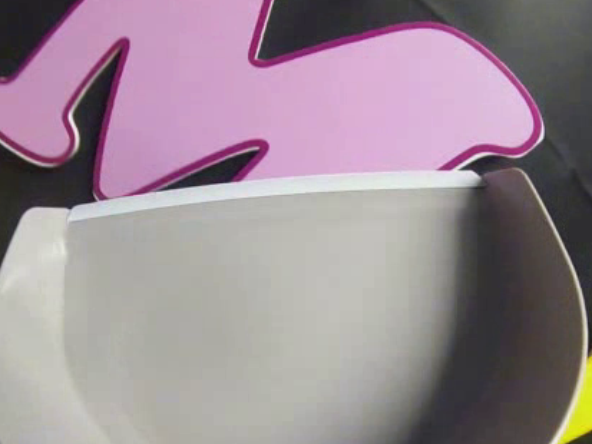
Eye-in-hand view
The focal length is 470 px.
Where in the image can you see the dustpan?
(285, 380)

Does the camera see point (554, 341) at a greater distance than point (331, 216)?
No.

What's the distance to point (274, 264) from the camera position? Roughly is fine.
About 16 centimeters.

